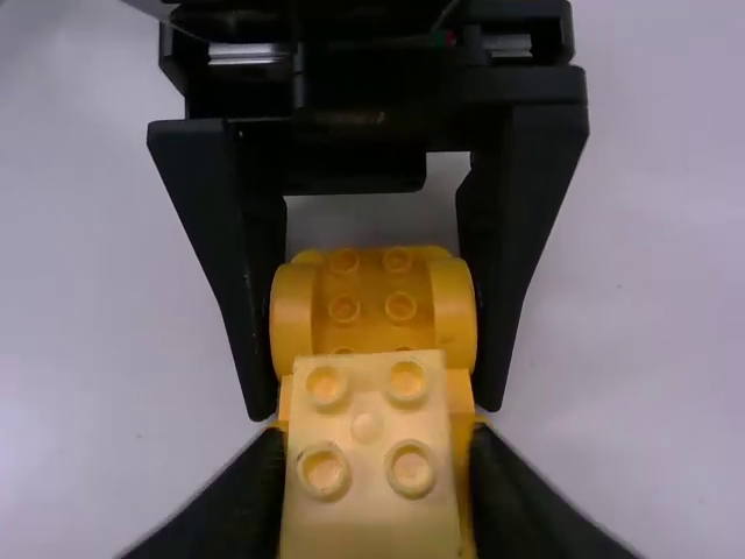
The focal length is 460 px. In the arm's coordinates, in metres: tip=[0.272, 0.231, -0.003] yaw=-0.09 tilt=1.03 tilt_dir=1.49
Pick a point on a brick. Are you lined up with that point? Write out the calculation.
Brick: at (367, 466)
Spot straight below the gripper: (377, 452)
Gap right in the picture ≈ -0.002 m
Gap up in the picture ≈ -0.004 m
Picture right, in the arm's axes = (cos(yaw), sin(yaw)) = (cos(-0.09), sin(-0.09)) = (0.996, -0.090)
Picture up, in the arm's axes = (-sin(yaw), cos(yaw)) = (0.090, 0.996)
Move = gap right × picture right + gap up × picture up = -0.002 × (0.996, -0.090) + (-0.004) × (0.090, 0.996) = (-0.002, -0.004) m
New position = tip + move = (0.272, 0.231) + (-0.002, -0.004) = (0.270, 0.227) m
Length of the move = √((-0.002)² + (-0.004)²) = 0.004 m
Lined up (within 0.02 m)? 0.004 < 0.02, so yes
